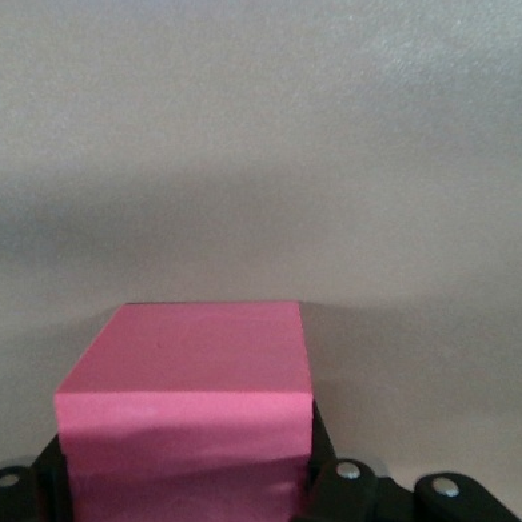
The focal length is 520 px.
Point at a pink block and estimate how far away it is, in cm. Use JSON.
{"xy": [184, 403], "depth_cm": 11.3}
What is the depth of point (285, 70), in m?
0.156
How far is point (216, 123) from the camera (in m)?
0.161
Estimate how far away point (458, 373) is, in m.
0.171
